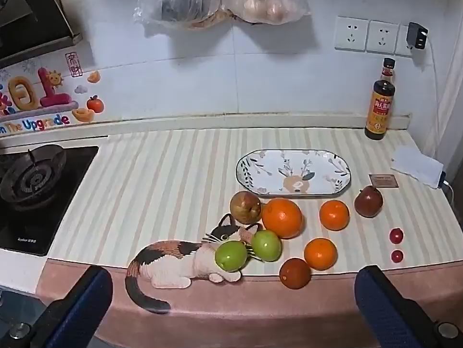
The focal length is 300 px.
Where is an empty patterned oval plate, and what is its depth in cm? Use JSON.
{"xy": [293, 173], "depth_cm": 71.9}
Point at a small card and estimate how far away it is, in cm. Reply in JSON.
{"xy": [383, 180], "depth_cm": 68.9}
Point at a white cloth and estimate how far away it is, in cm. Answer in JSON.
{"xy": [418, 165], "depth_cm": 69.3}
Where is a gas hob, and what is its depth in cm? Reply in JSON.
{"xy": [14, 191], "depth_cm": 70.4}
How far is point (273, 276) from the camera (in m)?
0.533
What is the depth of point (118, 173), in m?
0.768
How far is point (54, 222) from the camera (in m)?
0.654
